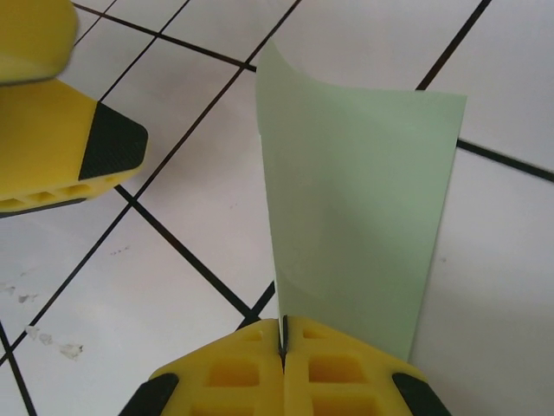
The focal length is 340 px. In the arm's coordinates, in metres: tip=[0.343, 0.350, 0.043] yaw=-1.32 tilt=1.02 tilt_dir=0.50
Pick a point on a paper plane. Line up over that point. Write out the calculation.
Paper plane: pixel (363, 198)
Spot straight below the gripper: (317, 351)
Offset right in the image ≈ 0.024 m
Offset up in the image ≈ 0.054 m
Image right, in the arm's axes = (cos(yaw), sin(yaw)) = (cos(-1.32), sin(-1.32)) = (0.248, -0.969)
Image up, in the arm's axes = (-sin(yaw), cos(yaw)) = (0.969, 0.248)
Move = offset right × image right + offset up × image up = 0.024 × (0.248, -0.969) + 0.054 × (0.969, 0.248) = (0.058, -0.010) m
New position = tip + move = (0.343, 0.350) + (0.058, -0.010) = (0.401, 0.340) m
Distance to move = √(0.058² + (-0.010)²) = 0.059 m
Already lined up (within 0.02 m)? 0.059 ≥ 0.02, so no
